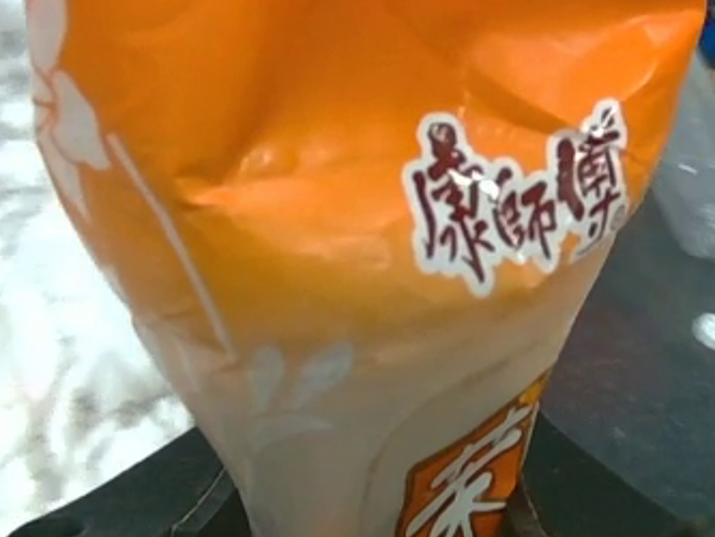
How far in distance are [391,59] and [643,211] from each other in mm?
778

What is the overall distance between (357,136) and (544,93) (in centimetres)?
1.5

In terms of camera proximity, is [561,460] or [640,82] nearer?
[640,82]

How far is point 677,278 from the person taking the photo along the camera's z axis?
754 mm

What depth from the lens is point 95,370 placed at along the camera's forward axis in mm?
525

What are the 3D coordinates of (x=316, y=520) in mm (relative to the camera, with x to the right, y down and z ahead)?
(-3, 22, 74)

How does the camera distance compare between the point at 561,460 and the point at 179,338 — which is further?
the point at 561,460

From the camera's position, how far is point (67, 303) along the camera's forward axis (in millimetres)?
543

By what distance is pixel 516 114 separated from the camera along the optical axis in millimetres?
64

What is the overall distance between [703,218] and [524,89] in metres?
0.777

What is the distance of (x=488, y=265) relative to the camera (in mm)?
64

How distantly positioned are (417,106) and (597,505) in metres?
0.044

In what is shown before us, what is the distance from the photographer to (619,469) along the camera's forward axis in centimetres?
61.3

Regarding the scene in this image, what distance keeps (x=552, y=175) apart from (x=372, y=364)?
20mm

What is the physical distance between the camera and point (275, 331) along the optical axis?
0.204 feet

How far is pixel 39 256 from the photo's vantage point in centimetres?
55.5

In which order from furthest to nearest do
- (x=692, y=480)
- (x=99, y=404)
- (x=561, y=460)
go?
(x=692, y=480) → (x=99, y=404) → (x=561, y=460)

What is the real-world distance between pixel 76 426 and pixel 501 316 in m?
0.478

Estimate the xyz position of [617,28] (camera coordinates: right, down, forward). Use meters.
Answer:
(0.021, -0.020, 0.067)

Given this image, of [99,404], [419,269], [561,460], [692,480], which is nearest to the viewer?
[419,269]

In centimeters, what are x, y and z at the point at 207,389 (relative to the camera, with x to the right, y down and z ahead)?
(-1.2, 1.0, 6.8)

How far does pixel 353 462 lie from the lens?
0.071 meters

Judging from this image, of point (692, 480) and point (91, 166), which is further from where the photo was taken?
point (692, 480)
